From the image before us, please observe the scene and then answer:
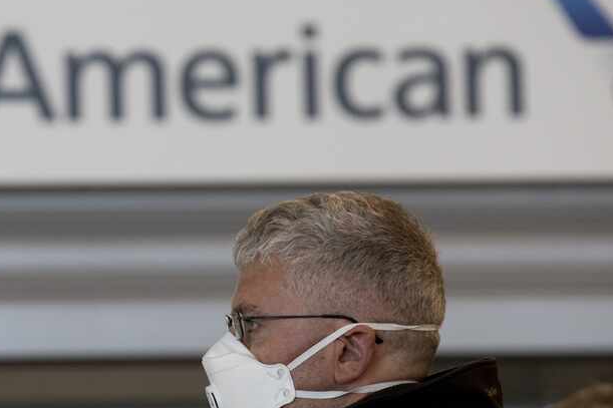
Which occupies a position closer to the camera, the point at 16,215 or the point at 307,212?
the point at 307,212

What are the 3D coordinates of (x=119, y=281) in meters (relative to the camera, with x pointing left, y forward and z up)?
(0.55, 8.23, -0.23)

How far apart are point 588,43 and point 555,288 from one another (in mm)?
739

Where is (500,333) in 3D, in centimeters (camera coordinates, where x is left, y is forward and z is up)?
(-58, 835, -39)

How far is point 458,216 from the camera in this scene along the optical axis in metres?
8.25

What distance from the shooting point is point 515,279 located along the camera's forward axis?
27.4ft

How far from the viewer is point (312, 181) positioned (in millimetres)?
8047

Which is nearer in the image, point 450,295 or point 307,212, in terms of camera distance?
point 307,212

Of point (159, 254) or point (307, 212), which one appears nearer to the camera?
point (307, 212)

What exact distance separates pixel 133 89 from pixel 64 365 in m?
0.93

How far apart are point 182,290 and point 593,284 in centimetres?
123

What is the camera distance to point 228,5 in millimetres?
8149

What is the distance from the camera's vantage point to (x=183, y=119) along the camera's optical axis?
8.06m

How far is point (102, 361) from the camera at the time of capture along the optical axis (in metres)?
8.28

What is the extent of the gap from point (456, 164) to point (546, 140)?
279mm

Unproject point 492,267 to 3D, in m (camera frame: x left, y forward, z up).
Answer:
(-0.55, 8.32, -0.19)

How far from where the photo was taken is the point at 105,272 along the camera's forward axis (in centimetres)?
821

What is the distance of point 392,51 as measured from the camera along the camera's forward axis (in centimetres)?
815

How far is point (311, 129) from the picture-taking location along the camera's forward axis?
8.09 m

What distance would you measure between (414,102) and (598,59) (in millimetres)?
582

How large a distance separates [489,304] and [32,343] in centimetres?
136
